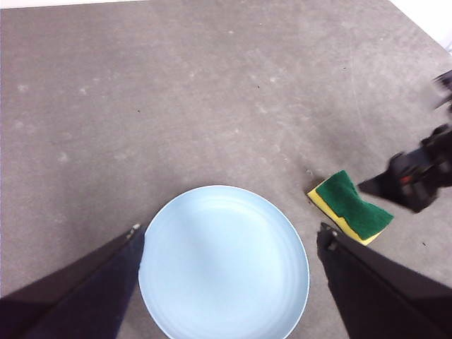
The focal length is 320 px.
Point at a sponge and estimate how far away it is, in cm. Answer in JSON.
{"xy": [351, 206], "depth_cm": 45.8}
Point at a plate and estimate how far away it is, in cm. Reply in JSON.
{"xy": [222, 265], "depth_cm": 39.5}
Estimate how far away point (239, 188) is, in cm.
43.9
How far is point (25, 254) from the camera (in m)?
0.35
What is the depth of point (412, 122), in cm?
65.2
